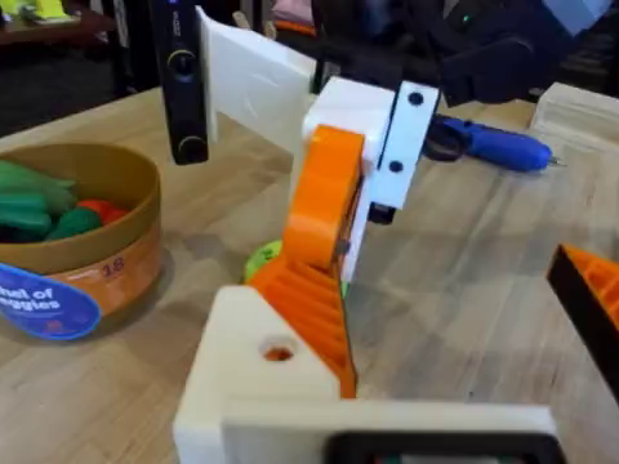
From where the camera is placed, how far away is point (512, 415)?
0.255 ft

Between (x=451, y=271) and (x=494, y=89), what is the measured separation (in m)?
0.18

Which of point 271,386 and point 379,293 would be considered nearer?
point 271,386

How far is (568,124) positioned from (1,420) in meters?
0.82

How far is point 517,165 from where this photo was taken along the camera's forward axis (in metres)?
0.63

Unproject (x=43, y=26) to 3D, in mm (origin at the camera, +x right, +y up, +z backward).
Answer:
(-742, 575, -1366)

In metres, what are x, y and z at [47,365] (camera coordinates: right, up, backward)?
(-0.181, -0.092, -0.335)

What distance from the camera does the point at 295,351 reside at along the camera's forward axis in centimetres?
10.3

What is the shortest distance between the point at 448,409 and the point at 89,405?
0.30 meters

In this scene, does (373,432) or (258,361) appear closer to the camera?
(373,432)

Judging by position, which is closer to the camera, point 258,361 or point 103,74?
point 258,361

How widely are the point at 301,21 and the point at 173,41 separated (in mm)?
653

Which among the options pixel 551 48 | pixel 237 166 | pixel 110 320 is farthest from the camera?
pixel 237 166

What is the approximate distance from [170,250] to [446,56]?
29.1cm

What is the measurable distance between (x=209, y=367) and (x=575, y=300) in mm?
118

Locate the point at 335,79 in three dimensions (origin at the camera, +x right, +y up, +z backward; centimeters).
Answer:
(1.2, 7.1, -21.7)

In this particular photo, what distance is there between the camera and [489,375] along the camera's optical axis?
34.8cm

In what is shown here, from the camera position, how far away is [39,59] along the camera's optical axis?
3304mm

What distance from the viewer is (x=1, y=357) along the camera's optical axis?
0.34 meters

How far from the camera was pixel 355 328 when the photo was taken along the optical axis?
381mm

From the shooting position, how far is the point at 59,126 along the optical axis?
0.63m

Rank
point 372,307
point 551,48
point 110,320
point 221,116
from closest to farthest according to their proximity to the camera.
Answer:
1. point 551,48
2. point 110,320
3. point 372,307
4. point 221,116

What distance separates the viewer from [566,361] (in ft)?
1.19
